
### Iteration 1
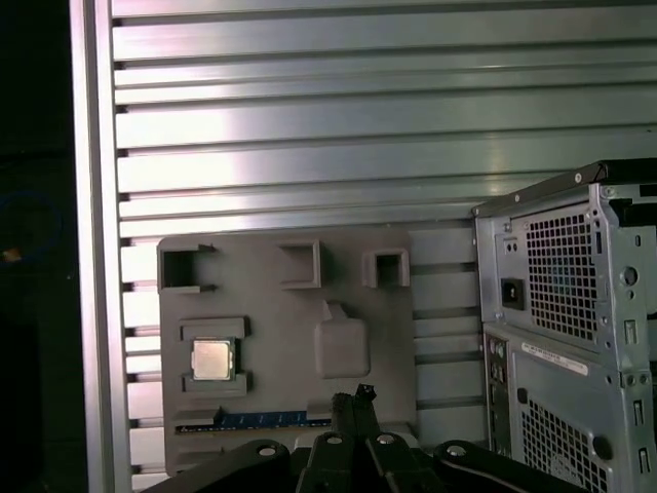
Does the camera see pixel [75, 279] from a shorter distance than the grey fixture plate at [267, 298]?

no

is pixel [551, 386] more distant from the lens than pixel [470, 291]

no


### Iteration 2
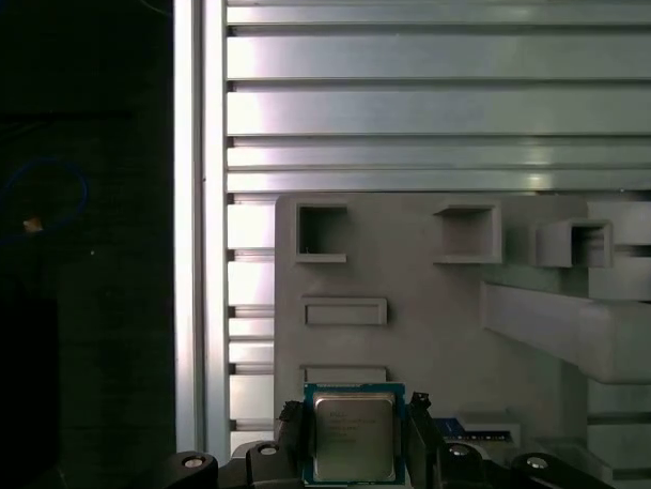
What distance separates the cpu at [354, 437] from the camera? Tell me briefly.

14.7cm or so.

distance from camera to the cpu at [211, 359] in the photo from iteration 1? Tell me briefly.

33.9cm, roughly.


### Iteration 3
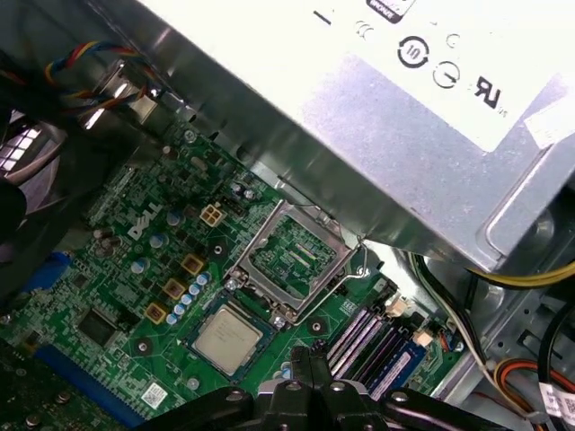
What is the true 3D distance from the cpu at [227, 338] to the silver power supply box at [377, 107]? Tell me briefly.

Looks like 17.3cm.


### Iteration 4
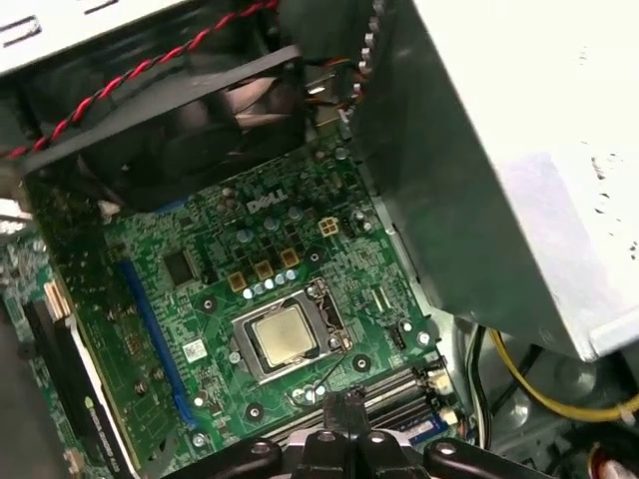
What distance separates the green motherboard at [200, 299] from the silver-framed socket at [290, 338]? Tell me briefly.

Roughly 6.3cm.

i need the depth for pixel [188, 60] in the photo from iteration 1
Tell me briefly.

Around 36.9cm.

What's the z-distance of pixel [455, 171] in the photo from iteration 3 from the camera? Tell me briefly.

Its depth is about 7.2cm.

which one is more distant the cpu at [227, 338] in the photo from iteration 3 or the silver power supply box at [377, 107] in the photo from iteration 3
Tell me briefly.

The cpu lies farther out.

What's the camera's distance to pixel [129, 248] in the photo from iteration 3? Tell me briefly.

Somewhere near 21.5cm.

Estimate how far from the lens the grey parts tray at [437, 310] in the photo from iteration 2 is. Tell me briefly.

29.1cm from the camera.

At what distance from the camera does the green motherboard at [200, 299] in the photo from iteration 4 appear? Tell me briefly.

I'd estimate 25.4cm.

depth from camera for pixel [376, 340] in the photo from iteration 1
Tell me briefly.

35.7cm, roughly.

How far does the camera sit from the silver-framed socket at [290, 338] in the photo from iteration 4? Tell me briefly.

24.9cm or so.

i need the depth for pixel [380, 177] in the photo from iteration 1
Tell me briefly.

Roughly 36.7cm.

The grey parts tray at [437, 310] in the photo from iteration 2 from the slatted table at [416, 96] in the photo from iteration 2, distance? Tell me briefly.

They're about 15.2cm apart.

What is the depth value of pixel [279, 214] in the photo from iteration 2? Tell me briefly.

It's 29.6cm away.

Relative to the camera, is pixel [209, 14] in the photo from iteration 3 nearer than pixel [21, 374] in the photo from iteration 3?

yes

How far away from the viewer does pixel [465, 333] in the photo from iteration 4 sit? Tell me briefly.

About 26.5cm.

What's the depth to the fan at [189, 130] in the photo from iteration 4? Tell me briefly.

It's 14.5cm away.

